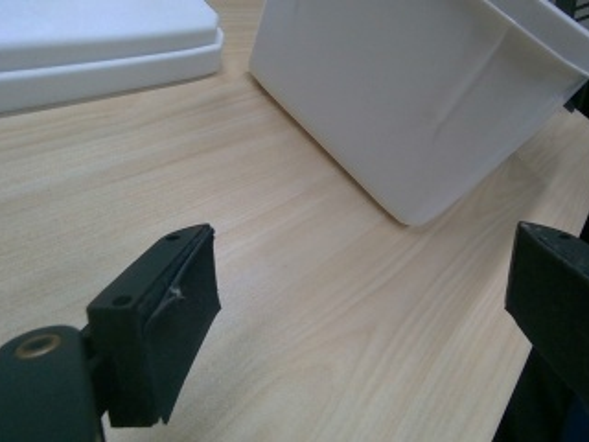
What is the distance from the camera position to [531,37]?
15.3 centimetres

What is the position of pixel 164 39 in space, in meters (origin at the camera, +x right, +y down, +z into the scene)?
(-0.074, -0.104, 0.233)

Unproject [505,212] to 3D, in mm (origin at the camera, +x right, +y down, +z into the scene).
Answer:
(173, -7, 314)

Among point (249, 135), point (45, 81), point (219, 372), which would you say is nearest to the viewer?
point (219, 372)

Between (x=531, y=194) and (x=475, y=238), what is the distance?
116 millimetres

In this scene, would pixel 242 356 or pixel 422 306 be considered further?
pixel 422 306

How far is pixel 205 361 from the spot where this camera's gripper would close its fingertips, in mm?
90

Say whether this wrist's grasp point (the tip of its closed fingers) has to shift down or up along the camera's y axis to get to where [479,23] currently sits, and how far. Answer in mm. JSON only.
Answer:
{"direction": "up", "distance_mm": 95}

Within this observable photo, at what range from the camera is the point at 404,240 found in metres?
0.25

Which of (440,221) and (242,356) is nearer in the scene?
(242,356)

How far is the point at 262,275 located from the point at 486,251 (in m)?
0.17

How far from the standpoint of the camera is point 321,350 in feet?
0.61

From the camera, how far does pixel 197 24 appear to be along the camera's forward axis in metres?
0.24

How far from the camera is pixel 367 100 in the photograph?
0.750 feet

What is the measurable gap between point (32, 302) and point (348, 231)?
0.514 ft

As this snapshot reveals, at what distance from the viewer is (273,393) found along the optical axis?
167 mm

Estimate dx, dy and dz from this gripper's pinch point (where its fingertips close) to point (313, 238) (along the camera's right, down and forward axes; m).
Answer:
(-0.007, 0.002, 0.112)

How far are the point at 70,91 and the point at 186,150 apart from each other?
0.06m

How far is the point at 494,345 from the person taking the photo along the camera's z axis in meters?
0.23

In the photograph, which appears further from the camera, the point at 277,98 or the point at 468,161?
the point at 277,98

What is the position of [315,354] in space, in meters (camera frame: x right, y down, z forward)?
(0.010, 0.061, 0.183)

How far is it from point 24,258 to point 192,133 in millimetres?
109

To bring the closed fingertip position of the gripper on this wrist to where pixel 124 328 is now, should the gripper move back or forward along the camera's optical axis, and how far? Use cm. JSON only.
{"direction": "back", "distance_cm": 4.6}

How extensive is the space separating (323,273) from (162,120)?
0.13 meters

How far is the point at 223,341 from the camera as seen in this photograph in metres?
0.17

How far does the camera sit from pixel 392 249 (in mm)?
243

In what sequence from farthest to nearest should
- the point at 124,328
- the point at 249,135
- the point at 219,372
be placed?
the point at 249,135, the point at 219,372, the point at 124,328
